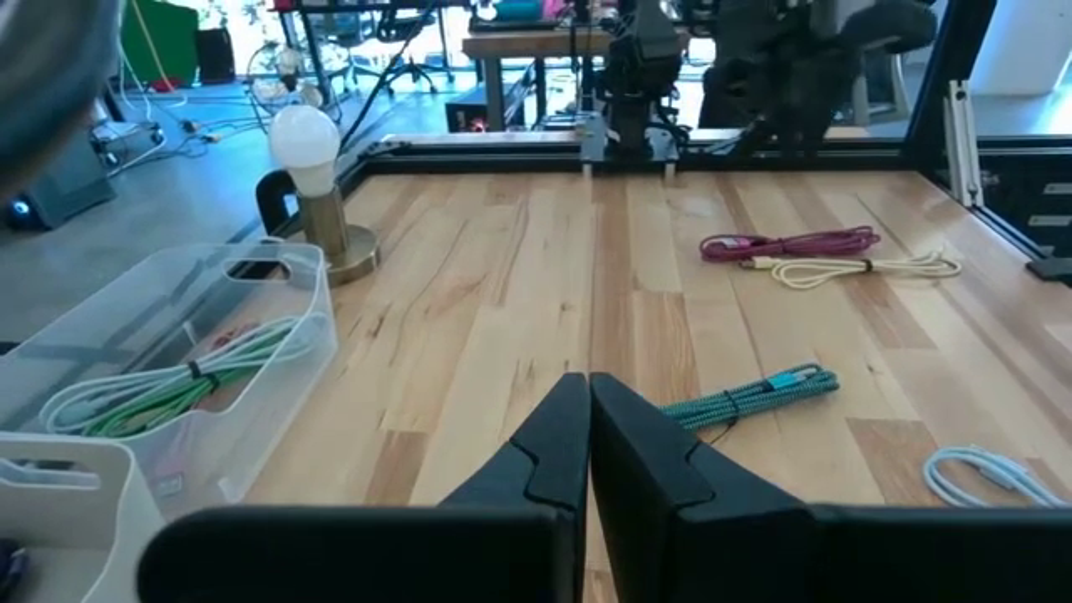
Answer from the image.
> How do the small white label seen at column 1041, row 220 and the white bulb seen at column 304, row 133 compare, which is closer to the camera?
That would be the white bulb.
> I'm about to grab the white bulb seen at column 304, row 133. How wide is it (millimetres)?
Looks like 54 mm.
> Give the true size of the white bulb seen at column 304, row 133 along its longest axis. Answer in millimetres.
About 76 mm.
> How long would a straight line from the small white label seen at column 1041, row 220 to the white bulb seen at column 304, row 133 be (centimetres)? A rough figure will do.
Roughly 87 cm.
